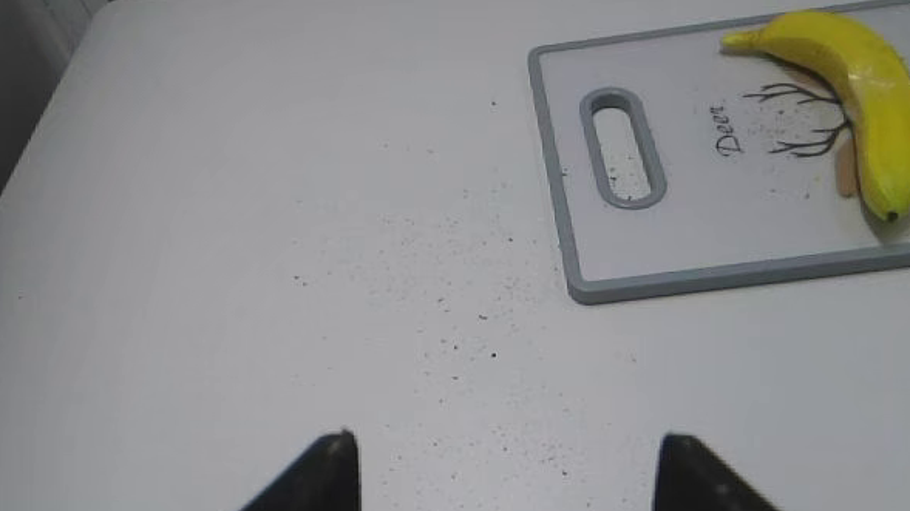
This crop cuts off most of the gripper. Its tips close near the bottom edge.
### Is the board at (736, 269) less than 20 centimetres from the gripper's fingertips?
a. Yes b. No
b. No

